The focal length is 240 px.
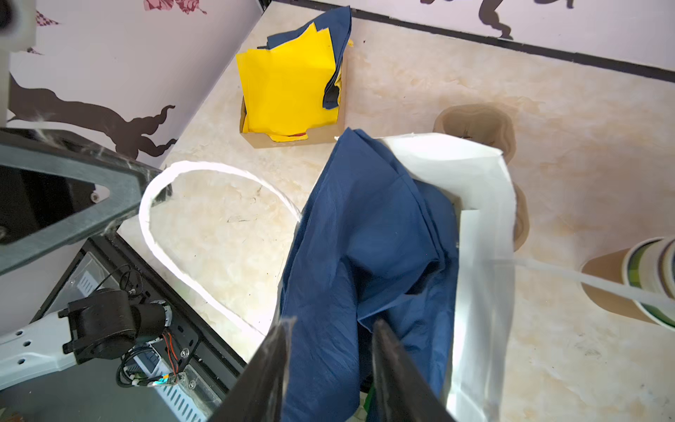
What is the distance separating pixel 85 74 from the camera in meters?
0.47

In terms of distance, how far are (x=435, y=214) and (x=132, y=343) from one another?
474mm

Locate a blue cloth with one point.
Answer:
(365,234)

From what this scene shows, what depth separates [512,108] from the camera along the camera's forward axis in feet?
1.36

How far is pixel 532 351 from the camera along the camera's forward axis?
1.036 ft

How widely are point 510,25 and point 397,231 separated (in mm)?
527

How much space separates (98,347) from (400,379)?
45.7cm

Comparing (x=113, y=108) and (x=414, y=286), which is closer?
(x=414, y=286)

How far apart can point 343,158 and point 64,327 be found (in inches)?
17.28

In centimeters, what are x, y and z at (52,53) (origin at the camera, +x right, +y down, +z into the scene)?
(-49.6, -24.7, 42.3)

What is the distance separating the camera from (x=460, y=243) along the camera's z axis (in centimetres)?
17.8

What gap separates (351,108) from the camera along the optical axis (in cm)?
49.5

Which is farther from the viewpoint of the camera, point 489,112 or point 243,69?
point 243,69

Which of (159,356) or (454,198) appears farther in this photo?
(159,356)

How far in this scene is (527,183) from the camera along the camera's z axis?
14.73 inches

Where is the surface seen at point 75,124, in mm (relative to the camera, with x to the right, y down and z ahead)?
(-521, -145, 486)

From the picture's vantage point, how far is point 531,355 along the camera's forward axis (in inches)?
12.39

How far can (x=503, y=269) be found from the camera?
13.4 centimetres
